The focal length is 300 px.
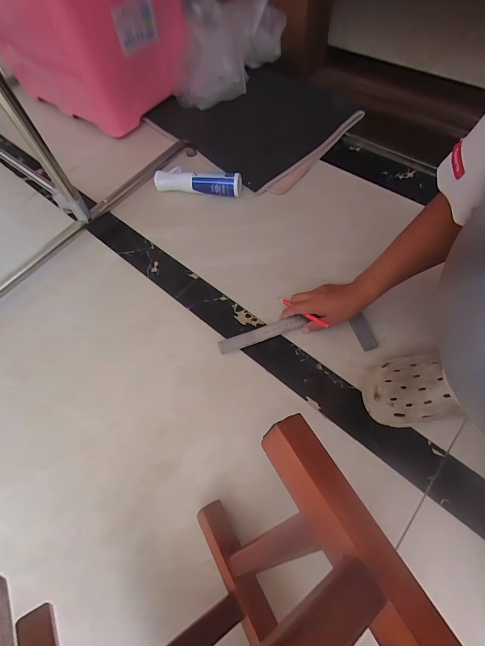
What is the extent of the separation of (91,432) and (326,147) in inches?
37.91

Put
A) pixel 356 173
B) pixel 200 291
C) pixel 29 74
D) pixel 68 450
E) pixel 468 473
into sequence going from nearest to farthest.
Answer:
pixel 468 473 → pixel 68 450 → pixel 200 291 → pixel 356 173 → pixel 29 74

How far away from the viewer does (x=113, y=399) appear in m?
0.597

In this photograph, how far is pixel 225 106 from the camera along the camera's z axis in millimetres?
1065

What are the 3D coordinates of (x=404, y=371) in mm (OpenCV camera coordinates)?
(282, 85, 532)

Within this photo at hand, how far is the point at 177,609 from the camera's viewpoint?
1.459ft

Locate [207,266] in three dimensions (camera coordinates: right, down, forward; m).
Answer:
(-0.083, -0.137, 0.734)

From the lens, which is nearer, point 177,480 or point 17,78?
point 177,480

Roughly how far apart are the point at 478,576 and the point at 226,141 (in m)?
1.461

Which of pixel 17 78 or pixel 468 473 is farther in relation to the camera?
pixel 17 78

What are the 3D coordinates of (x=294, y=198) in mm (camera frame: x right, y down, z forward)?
(139, -333, 813)

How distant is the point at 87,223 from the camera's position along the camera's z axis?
76.0cm

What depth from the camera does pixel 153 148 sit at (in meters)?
0.977

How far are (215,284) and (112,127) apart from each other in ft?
2.852

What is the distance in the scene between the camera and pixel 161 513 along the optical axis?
0.519 m

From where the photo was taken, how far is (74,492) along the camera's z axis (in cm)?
53.7

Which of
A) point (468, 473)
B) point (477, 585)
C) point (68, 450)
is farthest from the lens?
point (68, 450)

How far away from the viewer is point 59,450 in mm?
563

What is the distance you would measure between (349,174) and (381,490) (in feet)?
2.528

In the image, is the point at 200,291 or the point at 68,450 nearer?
the point at 68,450

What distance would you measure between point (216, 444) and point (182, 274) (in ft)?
1.283

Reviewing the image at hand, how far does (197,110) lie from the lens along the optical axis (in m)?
1.033

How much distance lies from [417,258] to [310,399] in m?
0.307
